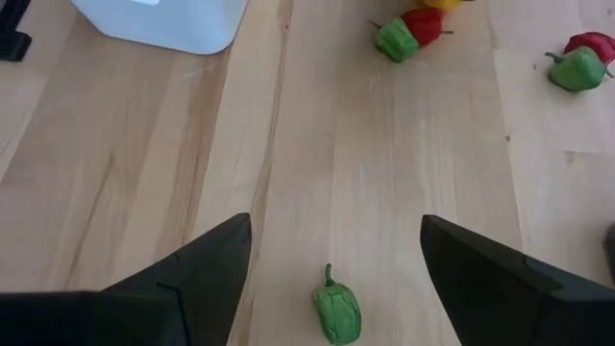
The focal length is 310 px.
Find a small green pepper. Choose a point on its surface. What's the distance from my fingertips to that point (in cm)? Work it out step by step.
Where the fingertips would meet: pixel (339, 228), depth ≈ 10.9 cm
Small green pepper: pixel (578, 72), depth ≈ 25.8 cm
Ahead = object depth − fingertip depth = 25.8 − 10.9 = 14.9 cm
Right of the fingertips ≈ 21.4 cm
Down from the fingertips ≈ -10.5 cm
Total distance = √(ahead² + right² + down²) = √(14.9² + 21.4² + (-10.5)²) = 28.1 cm
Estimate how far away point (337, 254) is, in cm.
21.4
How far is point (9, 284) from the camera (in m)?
0.196
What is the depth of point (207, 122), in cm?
24.4
